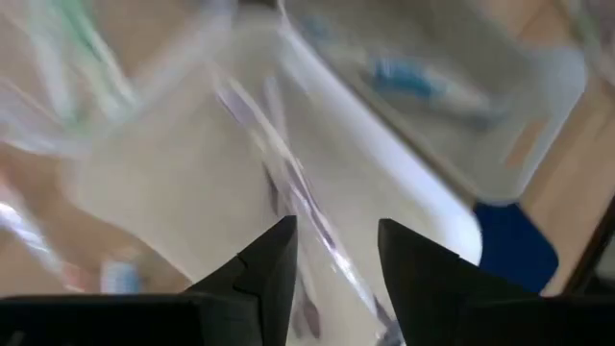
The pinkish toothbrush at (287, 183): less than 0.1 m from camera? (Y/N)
N
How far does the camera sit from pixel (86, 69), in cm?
21.1 cm
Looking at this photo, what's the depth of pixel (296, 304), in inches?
8.6 in
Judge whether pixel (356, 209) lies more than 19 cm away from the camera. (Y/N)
Y
